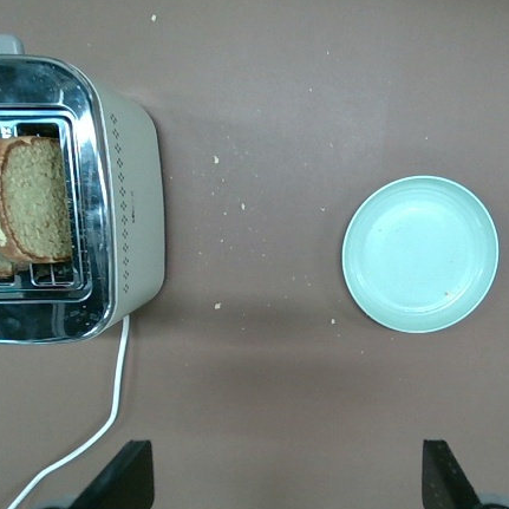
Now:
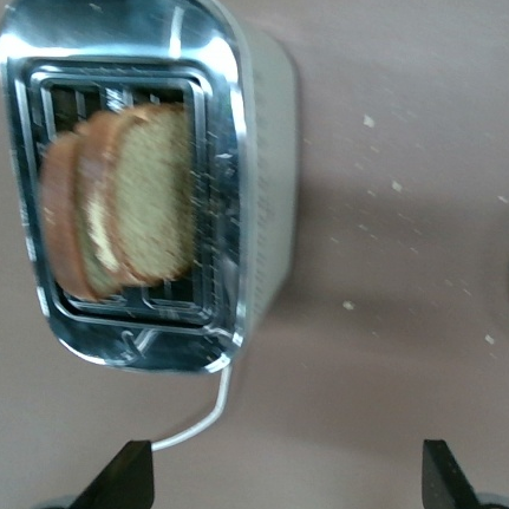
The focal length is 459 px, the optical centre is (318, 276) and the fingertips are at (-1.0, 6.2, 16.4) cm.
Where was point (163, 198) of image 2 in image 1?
[45, 201]
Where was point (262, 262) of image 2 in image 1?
[129, 252]
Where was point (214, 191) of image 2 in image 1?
[83, 193]
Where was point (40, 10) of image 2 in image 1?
out of view
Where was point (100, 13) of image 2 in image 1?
out of view
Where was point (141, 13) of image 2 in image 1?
[25, 77]
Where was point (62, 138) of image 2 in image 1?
out of view
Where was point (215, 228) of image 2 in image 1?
[85, 220]
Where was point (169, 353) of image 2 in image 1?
[53, 323]
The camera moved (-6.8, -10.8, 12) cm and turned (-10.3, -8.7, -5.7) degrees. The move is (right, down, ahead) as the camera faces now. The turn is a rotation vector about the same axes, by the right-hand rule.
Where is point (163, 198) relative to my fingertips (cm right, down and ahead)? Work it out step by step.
Match in image 1: (45, 201)
Lens distortion: small
With the camera's turn undone = (45, 201) rotated by (10.3, 8.7, 5.7) degrees = (134, 98)
Shift in y = 98 - 198 = -100 px
Pixels from centre = 98 - 276 = -178 px
Depth = (focal length × move down - pixels from centre × move ahead) / shift = (459 × (-10.8) - (-178) × 12) / (-100) = (-4957.2 - (-2136)) / (-100) = -2821.2 / (-100) = 28.2 cm
Right of the camera = (x - centre x) × depth / focal length = (163 - 318) × 28.2 / 459 = -9.5 cm
Down from the camera = (y - centre y) × depth / focal length = (198 - 276) × 28.2 / 459 = -4.8 cm
Offset = (right, down, depth) - fingertips = (-9.5, -4.8, 28.2) - (-1.0, 6.2, 16.4) = (-8.5, -11.0, 11.8) cm
Between the fingers? no
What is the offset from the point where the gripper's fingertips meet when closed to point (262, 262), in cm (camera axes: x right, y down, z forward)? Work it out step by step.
Match in image 1: (129, 252)
Lens distortion: small
With the camera's turn undone = (129, 252) rotated by (10.3, 8.7, 5.7) degrees = (209, 156)
Shift in y = 156 - 262 = -106 px
Pixels from centre = 156 - 276 = -120 px
Depth = (focal length × move down - pixels from centre × move ahead) / shift = (459 × (-10.8) - (-120) × 12) / (-106) = (-4957.2 - (-1440)) / (-106) = -3517.2 / (-106) = 33.2 cm
Right of the camera = (x - centre x) × depth / focal length = (262 - 318) × 33.2 / 459 = -4.1 cm
Down from the camera = (y - centre y) × depth / focal length = (262 - 276) × 33.2 / 459 = -1.0 cm
Offset = (right, down, depth) - fingertips = (-4.1, -1.0, 33.2) - (-1.0, 6.2, 16.4) = (-3.1, -7.2, 16.8) cm
Between the fingers? no
